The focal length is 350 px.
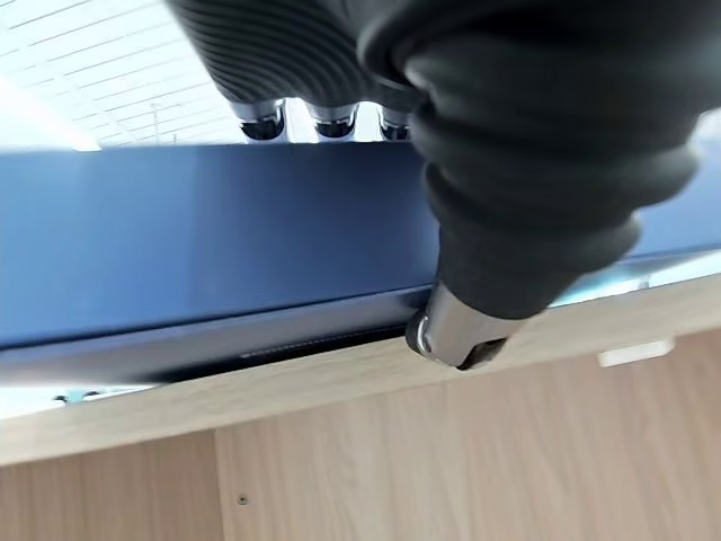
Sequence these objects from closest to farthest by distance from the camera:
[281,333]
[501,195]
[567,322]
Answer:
[501,195] < [281,333] < [567,322]

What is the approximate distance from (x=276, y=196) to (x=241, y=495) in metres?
0.432

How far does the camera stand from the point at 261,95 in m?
0.094

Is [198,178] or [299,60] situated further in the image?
[198,178]

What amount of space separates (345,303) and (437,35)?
0.216ft

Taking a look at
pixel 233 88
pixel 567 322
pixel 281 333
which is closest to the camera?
pixel 233 88

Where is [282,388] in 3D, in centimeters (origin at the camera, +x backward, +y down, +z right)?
(-14.5, 4.0, -3.5)

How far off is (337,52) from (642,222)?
0.362 feet

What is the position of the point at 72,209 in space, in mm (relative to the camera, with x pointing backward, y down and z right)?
(-93, -22, -78)

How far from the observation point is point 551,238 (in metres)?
0.061

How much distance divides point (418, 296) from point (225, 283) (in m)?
0.055

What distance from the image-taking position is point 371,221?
105 mm

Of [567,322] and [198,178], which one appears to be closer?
[198,178]

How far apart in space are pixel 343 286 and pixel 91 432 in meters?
0.137

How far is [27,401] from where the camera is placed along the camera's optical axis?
141mm

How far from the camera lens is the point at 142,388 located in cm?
14.4

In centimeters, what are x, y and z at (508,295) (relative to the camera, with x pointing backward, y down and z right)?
(-7.8, 0.1, 3.1)

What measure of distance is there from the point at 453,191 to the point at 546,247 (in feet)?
0.064

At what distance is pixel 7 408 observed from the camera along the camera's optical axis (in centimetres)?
14.5

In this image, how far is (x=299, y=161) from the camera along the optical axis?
0.350 feet

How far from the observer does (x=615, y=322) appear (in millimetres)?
145

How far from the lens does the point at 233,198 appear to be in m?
0.101
